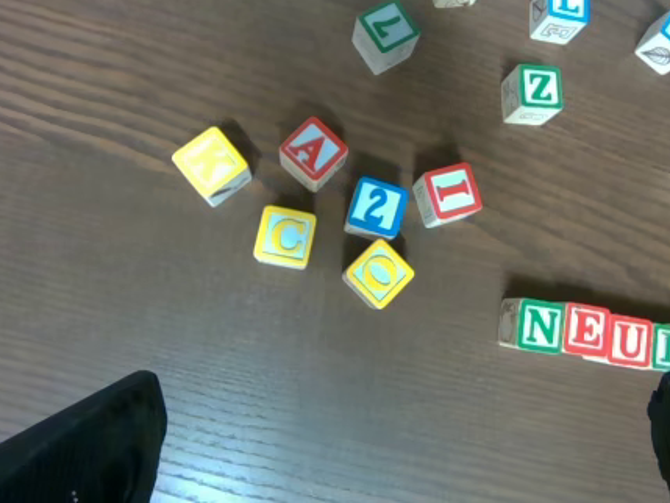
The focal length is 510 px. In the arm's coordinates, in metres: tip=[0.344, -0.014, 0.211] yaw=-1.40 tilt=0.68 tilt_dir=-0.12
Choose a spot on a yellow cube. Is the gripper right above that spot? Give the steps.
Yellow cube: at (380, 274)
Spot straight below the gripper: (318, 346)
Error right in the image ≈ 0.030 m
Error up in the image ≈ 0.041 m
Image right, in the arm's axes = (cos(yaw), sin(yaw)) = (cos(-1.40), sin(-1.40)) = (0.170, -0.985)
Image up, in the arm's axes = (-sin(yaw), cos(yaw)) = (0.985, 0.170)
Move = error right · image right + error up · image up = 0.030 · (0.170, -0.985) + 0.041 · (0.985, 0.170) = (0.045, -0.023) m
Goal = tip + move = (0.344, -0.014) + (0.045, -0.023) = (0.389, -0.037) m
Length of the move = √(0.045² + (-0.023)²) = 0.051 m
Lined up (within 0.02 m)? 0.051 ≥ 0.02, so no
